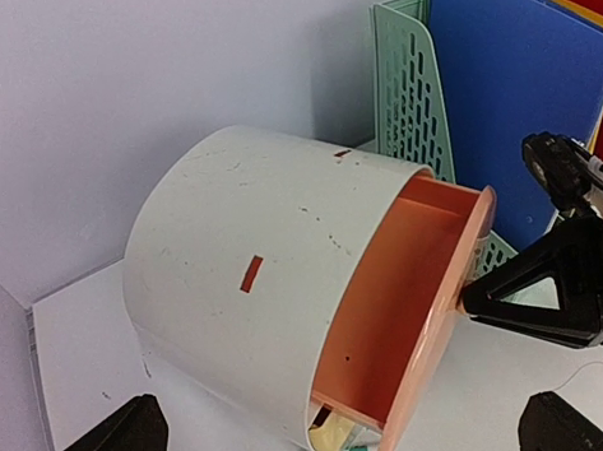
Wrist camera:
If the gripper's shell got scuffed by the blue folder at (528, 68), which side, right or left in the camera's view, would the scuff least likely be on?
Left.

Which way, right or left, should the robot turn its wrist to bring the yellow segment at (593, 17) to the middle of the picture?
Right.

